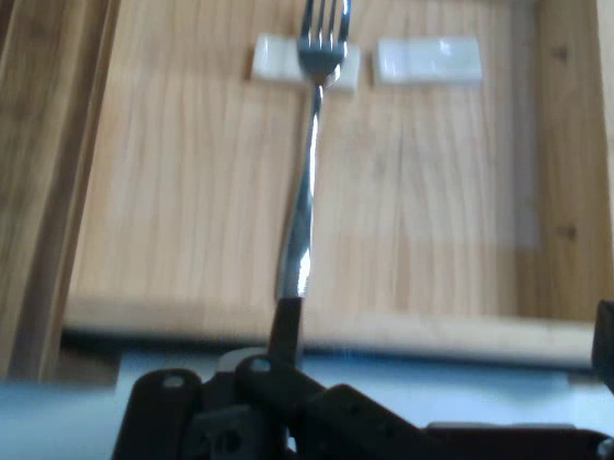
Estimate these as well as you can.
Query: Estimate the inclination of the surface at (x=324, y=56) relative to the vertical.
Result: Around 74°
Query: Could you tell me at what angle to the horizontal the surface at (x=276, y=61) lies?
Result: Around 7°
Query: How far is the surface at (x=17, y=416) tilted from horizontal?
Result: Around 0°
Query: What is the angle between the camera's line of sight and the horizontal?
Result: Around 75°
